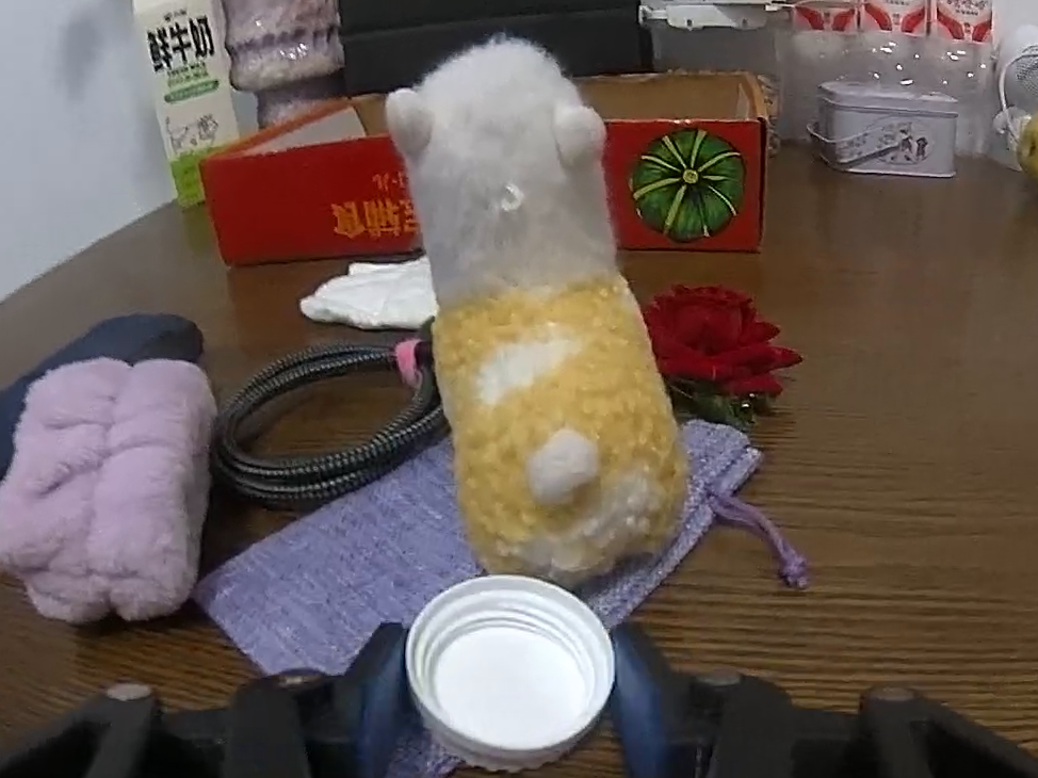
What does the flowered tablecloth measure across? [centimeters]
I don't see any flowered tablecloth in this image.
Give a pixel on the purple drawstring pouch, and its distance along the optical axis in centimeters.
(382,540), 21.5 centimetres
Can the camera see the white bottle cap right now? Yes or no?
Yes.
